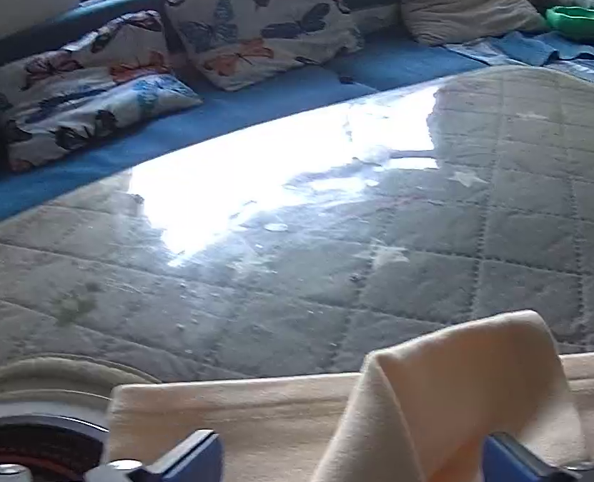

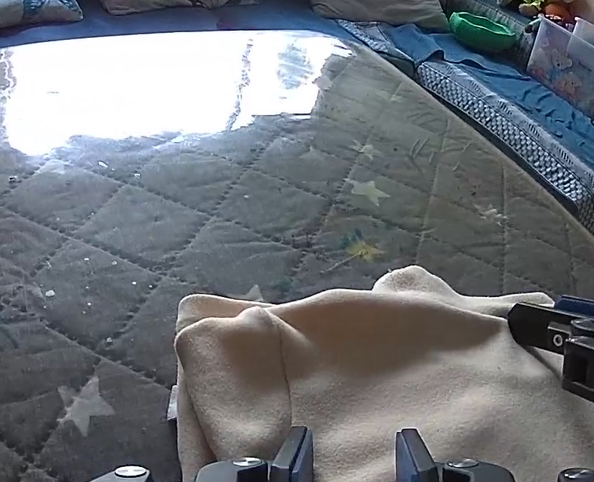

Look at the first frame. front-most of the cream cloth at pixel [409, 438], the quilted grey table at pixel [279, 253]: cream cloth
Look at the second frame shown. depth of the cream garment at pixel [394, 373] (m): 0.19
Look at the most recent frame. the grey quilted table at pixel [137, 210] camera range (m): 0.28
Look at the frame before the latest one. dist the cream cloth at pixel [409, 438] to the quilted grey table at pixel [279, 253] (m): 0.17
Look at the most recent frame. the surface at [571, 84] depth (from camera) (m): 1.69
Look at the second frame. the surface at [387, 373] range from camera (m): 0.19
